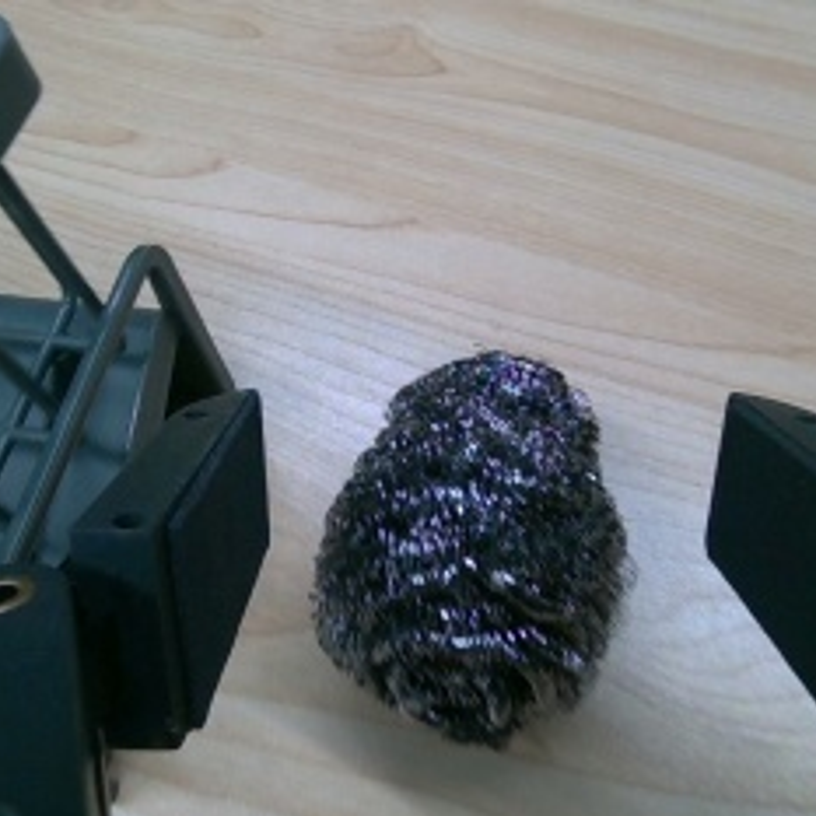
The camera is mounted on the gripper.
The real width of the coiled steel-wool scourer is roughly 4.8 centimetres.
